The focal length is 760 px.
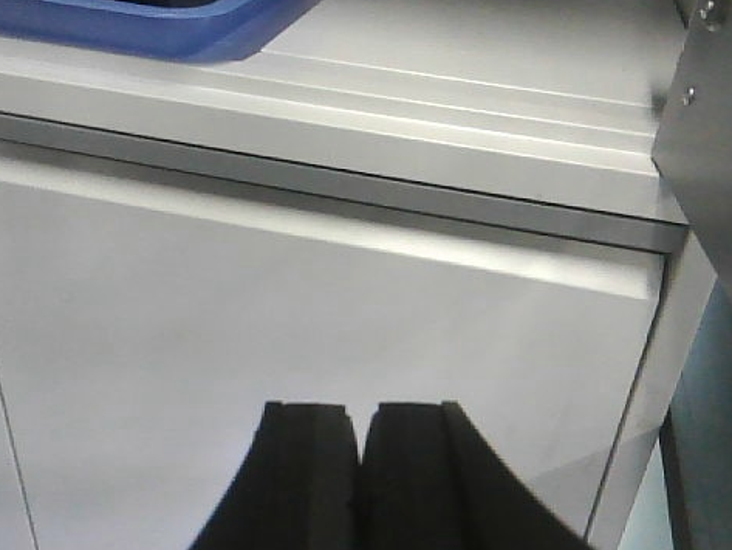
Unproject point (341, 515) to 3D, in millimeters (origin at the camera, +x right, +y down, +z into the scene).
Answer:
(-3, 26, 85)

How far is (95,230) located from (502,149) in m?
0.26

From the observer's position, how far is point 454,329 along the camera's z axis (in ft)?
1.55

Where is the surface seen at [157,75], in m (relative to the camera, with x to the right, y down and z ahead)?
(-0.123, -0.118, 0.448)

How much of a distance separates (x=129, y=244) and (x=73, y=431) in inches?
7.57

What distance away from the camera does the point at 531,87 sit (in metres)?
0.48

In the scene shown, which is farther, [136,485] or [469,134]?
[136,485]

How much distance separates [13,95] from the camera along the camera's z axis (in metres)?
0.45

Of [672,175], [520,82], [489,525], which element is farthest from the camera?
[520,82]

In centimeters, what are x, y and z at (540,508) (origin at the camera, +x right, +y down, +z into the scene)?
(1.9, 2.5, 8.4)

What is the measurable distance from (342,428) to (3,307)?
51.2cm

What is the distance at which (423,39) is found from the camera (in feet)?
1.78

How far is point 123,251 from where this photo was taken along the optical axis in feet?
1.63

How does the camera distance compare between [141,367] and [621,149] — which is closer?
[621,149]

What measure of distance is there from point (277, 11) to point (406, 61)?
0.12m

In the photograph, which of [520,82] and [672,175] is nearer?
[672,175]

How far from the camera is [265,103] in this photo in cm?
43.2

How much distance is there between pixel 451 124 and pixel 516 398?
18.2cm

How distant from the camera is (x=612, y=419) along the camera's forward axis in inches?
19.08

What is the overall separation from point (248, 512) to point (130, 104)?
395mm

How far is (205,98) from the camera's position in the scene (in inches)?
17.03

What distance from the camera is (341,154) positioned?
42.7 centimetres

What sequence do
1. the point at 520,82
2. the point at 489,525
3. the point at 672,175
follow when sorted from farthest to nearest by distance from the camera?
the point at 520,82
the point at 672,175
the point at 489,525
